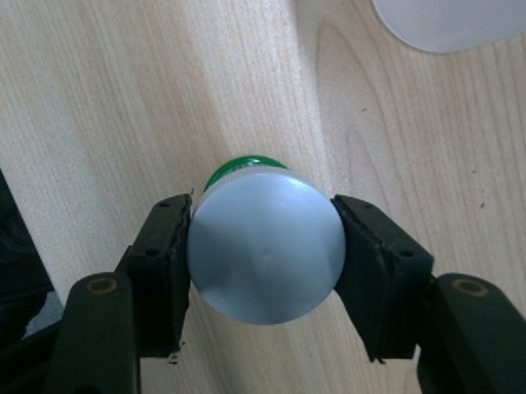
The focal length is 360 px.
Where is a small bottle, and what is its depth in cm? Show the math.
Position in the image: (264, 249)
Edge pixels: (192, 215), (339, 278)
Apparent size = √((339 − 192)² + (278 − 215)²) = 160 px
True size ≈ 3.8 cm
Distance from the camera = focal length × true size ÷ apparent size = 360 × 3.8 ÷ 160 = 8.6 cm
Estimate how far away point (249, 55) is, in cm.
13.1
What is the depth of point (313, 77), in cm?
13.2
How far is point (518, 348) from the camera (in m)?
0.052
